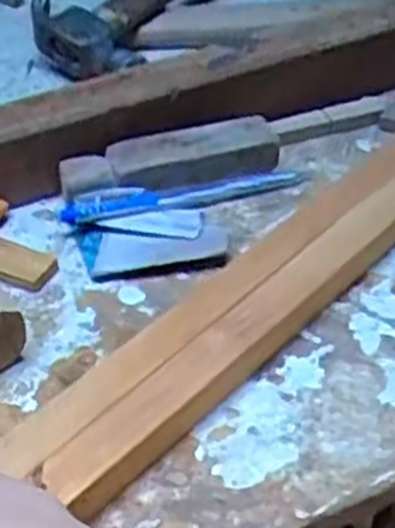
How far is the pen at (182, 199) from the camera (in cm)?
44.2
